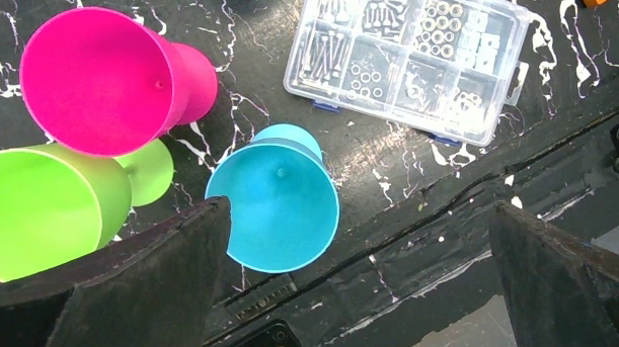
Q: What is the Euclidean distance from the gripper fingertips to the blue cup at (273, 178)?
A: Around 20.7 cm, I'd say.
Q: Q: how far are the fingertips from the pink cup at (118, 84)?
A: 25.9 cm, roughly.
